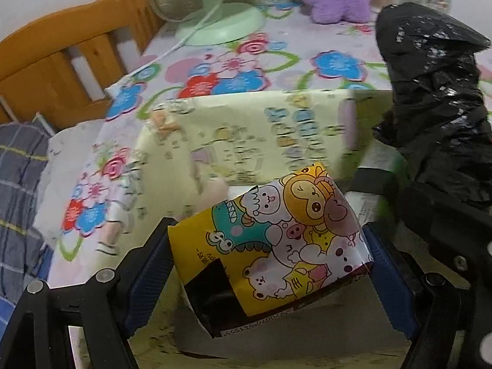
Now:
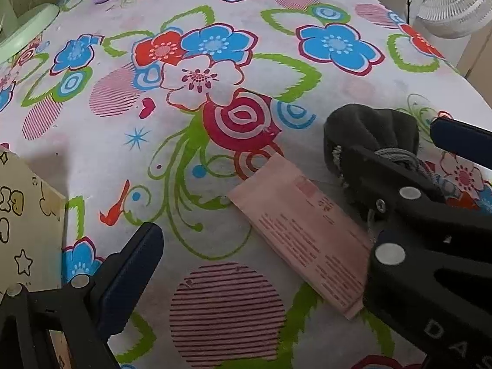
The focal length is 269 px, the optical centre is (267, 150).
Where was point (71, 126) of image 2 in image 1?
hidden
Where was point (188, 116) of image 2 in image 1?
hidden
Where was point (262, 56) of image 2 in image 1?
hidden
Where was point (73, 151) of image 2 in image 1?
hidden
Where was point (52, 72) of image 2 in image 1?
[322, 75]
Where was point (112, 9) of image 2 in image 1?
[344, 35]
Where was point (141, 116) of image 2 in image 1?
hidden
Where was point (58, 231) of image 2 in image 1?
hidden
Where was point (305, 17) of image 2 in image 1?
out of view
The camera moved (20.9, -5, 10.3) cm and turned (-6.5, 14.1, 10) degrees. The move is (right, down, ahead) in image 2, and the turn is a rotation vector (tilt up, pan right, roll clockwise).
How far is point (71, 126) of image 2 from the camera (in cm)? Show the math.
Same point in image 1: hidden, so can't triangulate
Depth by eye ≈ 17.6 cm
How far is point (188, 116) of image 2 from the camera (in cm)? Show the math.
Same point in image 1: hidden, so can't triangulate
Depth by eye ≈ 17.8 cm
